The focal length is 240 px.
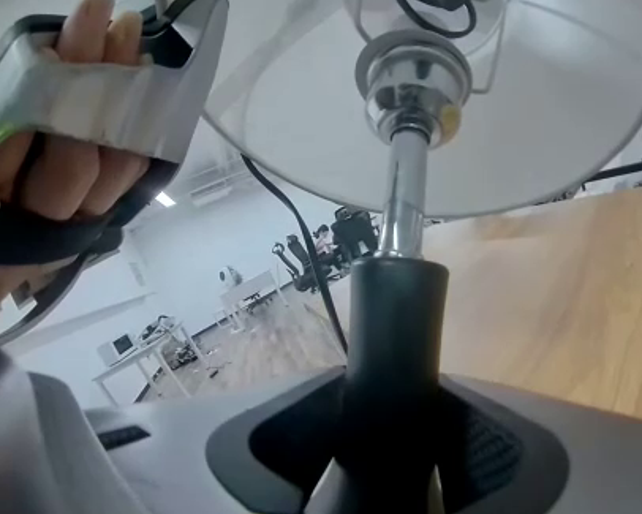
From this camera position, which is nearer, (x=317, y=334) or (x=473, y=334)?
(x=473, y=334)

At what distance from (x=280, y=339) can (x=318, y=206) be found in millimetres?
2824

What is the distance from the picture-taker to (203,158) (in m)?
5.239

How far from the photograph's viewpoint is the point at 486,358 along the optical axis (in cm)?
25.5

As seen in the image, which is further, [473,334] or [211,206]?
[211,206]

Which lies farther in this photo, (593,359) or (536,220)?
(536,220)

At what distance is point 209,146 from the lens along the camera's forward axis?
5022mm

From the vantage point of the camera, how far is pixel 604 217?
0.319 meters

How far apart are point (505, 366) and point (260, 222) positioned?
19.196 feet

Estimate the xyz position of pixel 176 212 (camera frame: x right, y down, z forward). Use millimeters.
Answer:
(-3428, -976, 5498)

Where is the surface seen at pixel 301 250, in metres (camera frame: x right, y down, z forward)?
(-0.352, -0.110, 4.328)

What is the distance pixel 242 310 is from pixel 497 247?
18.695ft

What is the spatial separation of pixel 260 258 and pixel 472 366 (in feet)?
18.600

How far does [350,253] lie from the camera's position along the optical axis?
123.84 inches

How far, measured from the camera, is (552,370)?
170 millimetres

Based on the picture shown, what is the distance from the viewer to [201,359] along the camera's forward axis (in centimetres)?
335.7

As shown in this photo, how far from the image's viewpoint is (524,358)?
0.696 ft
